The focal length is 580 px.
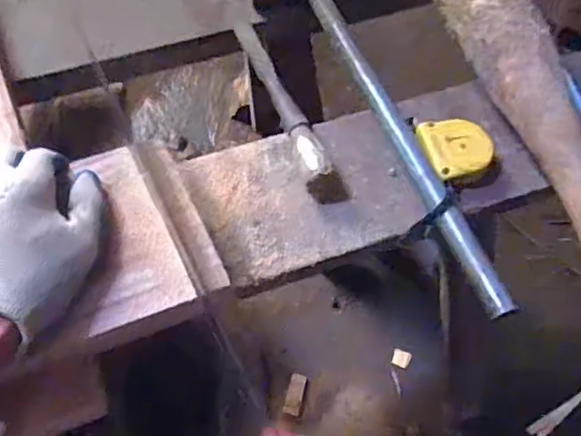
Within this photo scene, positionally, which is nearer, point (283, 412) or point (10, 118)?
point (10, 118)

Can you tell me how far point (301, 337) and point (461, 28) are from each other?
531mm

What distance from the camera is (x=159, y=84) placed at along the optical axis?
59.2 centimetres

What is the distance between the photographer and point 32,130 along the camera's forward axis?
0.550m

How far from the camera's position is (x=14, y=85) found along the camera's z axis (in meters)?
0.532

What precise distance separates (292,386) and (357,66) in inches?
20.20

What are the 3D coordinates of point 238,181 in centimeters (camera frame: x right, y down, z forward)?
(-4.5, -3.2, 49.7)

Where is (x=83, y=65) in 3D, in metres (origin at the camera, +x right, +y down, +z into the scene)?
(-0.203, -0.150, 0.562)

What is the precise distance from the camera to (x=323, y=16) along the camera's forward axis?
0.601 metres

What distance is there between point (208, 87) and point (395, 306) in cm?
54.0

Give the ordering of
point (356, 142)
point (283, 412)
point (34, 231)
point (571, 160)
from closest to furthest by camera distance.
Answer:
point (34, 231) < point (571, 160) < point (356, 142) < point (283, 412)

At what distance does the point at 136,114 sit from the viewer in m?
0.588

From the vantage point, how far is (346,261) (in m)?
1.005

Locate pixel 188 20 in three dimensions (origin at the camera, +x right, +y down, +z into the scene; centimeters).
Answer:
(-10.7, -20.8, 60.8)

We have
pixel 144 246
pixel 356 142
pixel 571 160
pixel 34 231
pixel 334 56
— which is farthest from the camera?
pixel 334 56

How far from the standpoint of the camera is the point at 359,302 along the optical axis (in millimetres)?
980

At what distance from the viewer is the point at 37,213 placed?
1.135ft

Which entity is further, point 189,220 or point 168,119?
point 168,119

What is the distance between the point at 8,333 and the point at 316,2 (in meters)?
0.461

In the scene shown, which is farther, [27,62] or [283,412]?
[283,412]

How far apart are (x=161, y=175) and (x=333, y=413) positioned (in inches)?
22.59

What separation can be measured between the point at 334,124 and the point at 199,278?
0.754 feet

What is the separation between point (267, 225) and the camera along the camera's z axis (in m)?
0.475
